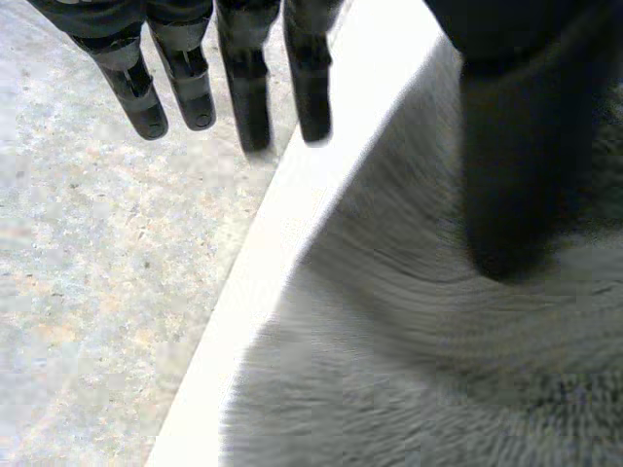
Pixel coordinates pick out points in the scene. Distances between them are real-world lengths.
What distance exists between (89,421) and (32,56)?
0.420 m

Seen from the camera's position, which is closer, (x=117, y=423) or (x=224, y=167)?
(x=117, y=423)

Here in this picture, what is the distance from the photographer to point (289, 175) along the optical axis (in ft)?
1.595

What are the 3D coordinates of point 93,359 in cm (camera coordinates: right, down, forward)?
(-25.0, 14.0, 43.3)

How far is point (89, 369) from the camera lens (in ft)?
1.410

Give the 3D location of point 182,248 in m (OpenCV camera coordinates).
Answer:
(-0.166, 0.015, 0.488)

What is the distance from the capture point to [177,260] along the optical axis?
0.484m

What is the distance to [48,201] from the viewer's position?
16.79 inches

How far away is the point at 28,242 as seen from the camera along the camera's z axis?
0.415 meters

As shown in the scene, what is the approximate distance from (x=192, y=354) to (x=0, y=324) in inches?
7.98

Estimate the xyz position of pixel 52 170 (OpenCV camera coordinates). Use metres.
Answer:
(-0.296, -0.075, 0.431)

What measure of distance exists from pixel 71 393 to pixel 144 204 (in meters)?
0.228

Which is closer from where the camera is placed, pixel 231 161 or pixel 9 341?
pixel 9 341

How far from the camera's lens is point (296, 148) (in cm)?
52.1

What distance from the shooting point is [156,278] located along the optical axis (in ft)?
1.543

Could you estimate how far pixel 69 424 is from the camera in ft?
1.369

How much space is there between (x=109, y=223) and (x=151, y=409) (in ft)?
0.748

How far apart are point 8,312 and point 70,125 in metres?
0.219

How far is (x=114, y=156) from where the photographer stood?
462 mm

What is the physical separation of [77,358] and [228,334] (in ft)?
0.601

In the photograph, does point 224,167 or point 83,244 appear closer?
point 83,244
